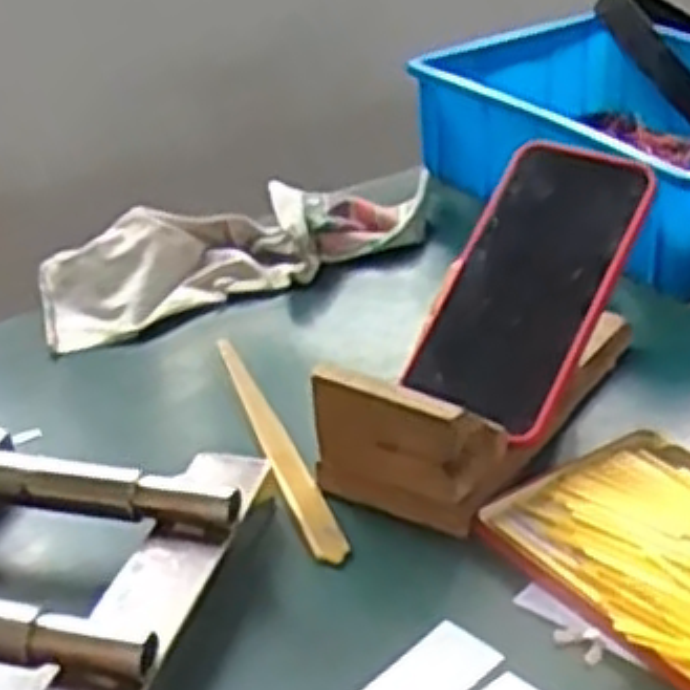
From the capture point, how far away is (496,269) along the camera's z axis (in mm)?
641

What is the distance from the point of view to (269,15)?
1336 millimetres

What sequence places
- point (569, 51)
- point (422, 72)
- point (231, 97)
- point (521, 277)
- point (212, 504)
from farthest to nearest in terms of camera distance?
point (231, 97) → point (569, 51) → point (422, 72) → point (521, 277) → point (212, 504)

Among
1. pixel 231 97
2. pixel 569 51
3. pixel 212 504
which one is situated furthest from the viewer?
pixel 231 97

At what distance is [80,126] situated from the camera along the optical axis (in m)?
1.348

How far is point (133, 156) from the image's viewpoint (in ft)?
4.393

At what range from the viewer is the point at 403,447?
567 mm

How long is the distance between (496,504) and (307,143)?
83.0 centimetres

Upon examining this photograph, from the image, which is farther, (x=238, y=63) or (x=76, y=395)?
(x=238, y=63)

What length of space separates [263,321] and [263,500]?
0.197 m

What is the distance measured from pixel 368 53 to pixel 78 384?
73.8 cm

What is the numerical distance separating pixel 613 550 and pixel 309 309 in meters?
0.295

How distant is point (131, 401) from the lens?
69.8cm

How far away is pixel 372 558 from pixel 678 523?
139 millimetres

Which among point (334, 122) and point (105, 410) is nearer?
point (105, 410)

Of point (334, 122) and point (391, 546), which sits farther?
point (334, 122)

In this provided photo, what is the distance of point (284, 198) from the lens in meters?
0.806

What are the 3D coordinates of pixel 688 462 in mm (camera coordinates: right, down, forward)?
(166, 57, 602)

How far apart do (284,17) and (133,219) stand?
1.998ft

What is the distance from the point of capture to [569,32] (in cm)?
98.0

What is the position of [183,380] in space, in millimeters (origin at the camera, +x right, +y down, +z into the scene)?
(-90, 20, 705)

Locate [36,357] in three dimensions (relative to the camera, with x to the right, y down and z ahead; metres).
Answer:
(-0.177, 0.007, 0.731)

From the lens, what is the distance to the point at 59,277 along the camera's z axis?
2.541ft
